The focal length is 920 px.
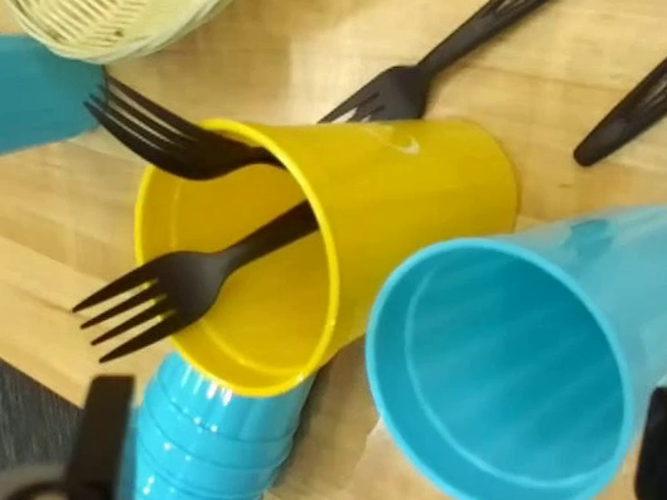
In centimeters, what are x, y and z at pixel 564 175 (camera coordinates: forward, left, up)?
(35.1, -8.2, 2.6)

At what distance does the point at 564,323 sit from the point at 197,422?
16.8 centimetres

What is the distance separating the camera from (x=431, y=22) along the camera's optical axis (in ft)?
1.215

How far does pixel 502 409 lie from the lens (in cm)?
29.4

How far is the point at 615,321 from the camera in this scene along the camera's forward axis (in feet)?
0.739

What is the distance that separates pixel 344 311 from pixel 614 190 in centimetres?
12.3

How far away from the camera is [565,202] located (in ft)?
1.155

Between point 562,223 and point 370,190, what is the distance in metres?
0.056

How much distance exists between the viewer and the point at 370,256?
0.905 ft

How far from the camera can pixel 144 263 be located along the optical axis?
1.019 feet

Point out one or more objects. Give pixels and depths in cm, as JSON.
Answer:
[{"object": "upright cup", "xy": [550, 358], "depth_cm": 31.9}, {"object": "yellow cup", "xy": [405, 228], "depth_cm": 29.3}]

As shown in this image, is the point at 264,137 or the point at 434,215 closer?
the point at 264,137

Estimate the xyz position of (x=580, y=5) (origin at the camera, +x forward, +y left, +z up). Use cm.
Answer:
(33.4, -8.3, 8.3)

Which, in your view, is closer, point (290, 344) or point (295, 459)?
point (290, 344)

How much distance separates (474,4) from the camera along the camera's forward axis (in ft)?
1.176

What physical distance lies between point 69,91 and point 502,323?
273mm

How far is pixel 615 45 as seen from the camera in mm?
330

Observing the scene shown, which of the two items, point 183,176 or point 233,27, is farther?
point 233,27
